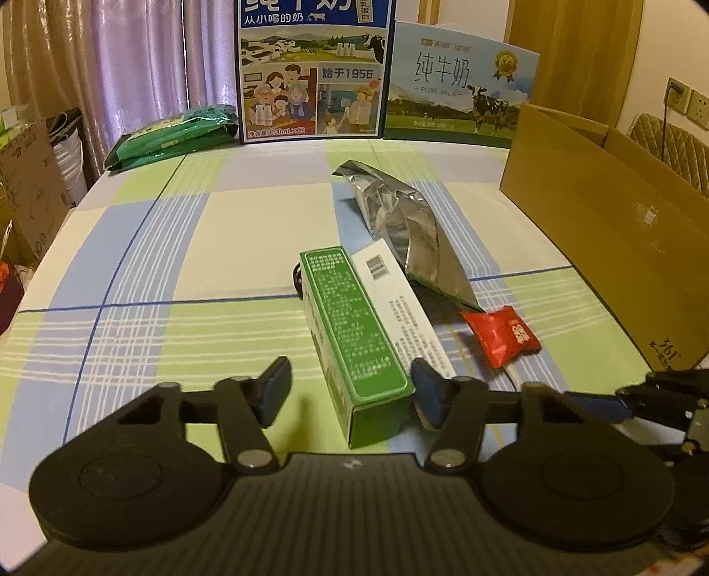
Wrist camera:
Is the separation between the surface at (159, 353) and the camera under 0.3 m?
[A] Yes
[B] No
[A] Yes
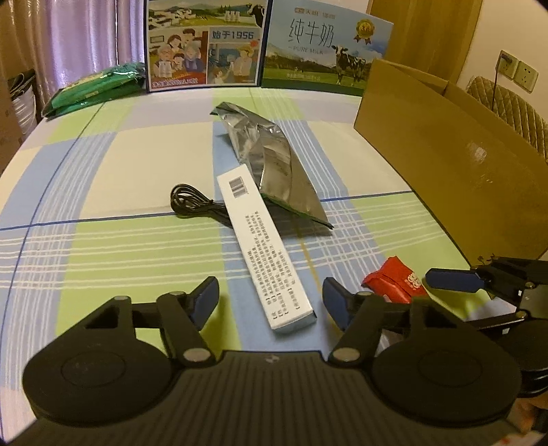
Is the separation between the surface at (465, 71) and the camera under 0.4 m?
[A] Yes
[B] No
[B] No
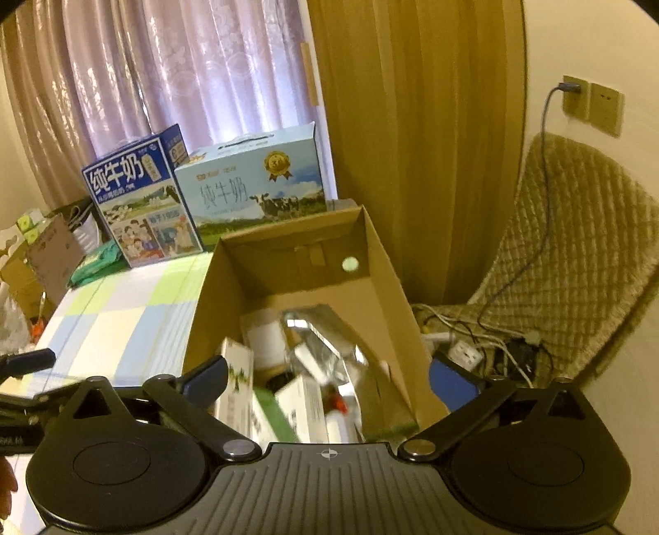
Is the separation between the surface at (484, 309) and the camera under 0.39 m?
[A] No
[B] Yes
[A] No
